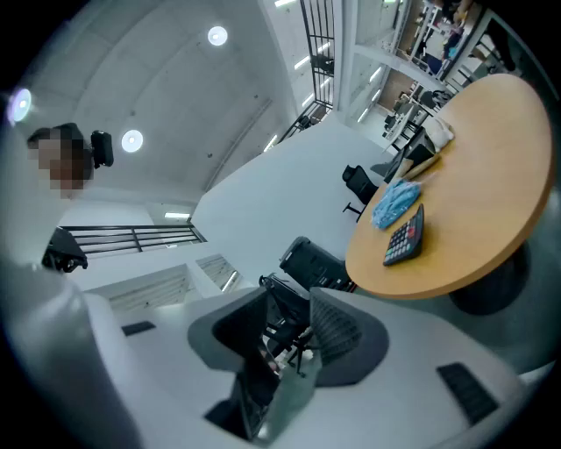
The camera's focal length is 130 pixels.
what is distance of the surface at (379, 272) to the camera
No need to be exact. 32 cm, roughly.
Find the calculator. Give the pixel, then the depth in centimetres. (402, 238), 27 cm
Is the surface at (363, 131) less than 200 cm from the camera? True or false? false
